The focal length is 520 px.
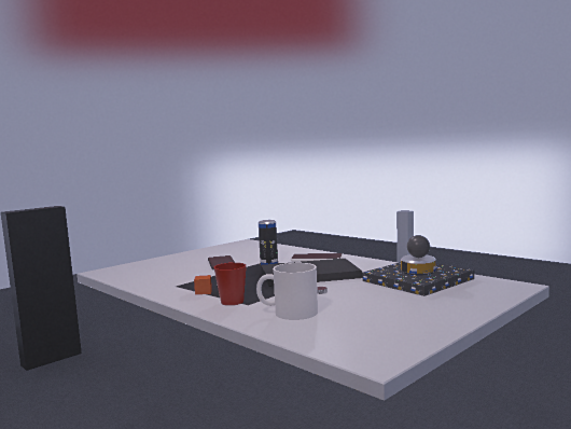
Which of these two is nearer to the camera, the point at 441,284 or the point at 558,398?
the point at 441,284

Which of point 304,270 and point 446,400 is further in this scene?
point 446,400

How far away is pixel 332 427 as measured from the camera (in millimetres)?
2323

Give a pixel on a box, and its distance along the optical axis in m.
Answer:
(418, 281), 1.197 m

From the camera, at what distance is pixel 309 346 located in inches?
35.72

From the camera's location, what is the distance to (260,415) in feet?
8.066

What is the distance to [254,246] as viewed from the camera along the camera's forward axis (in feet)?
6.038

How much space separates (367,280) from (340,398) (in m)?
1.495

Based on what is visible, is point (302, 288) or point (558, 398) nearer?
point (302, 288)

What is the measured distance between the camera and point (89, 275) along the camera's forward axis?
151.7cm

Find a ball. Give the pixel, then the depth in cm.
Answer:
[418,246], 125.6 cm

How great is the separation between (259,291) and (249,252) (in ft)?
2.152

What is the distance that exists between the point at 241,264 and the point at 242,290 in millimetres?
62

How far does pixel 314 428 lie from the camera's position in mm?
2322

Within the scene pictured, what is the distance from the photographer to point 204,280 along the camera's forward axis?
4.122ft

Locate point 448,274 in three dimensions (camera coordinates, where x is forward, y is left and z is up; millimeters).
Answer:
(1251, -395, -146)

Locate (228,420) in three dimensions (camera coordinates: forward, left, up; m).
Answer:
(2.424, 0.265, -0.969)

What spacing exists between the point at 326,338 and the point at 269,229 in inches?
23.25

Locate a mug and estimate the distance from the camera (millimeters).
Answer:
(292,291), 1041 millimeters

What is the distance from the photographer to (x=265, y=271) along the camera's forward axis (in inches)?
54.22
